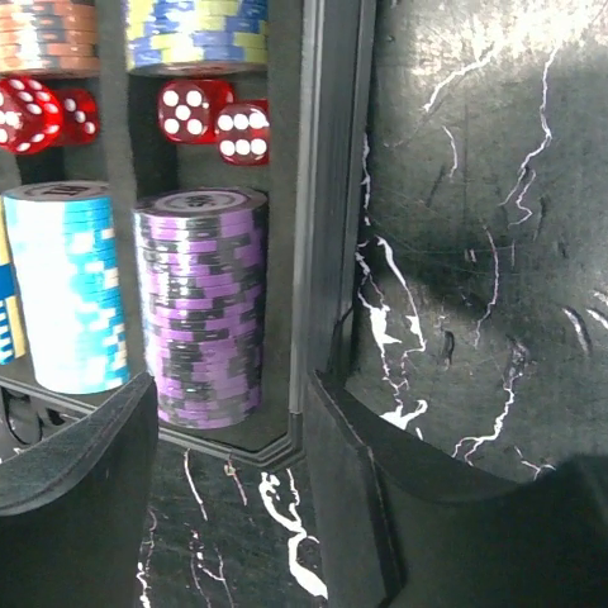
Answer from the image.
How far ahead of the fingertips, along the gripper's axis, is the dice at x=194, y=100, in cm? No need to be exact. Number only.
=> 7
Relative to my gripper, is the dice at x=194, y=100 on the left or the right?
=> left
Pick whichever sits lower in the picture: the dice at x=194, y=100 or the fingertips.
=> the fingertips
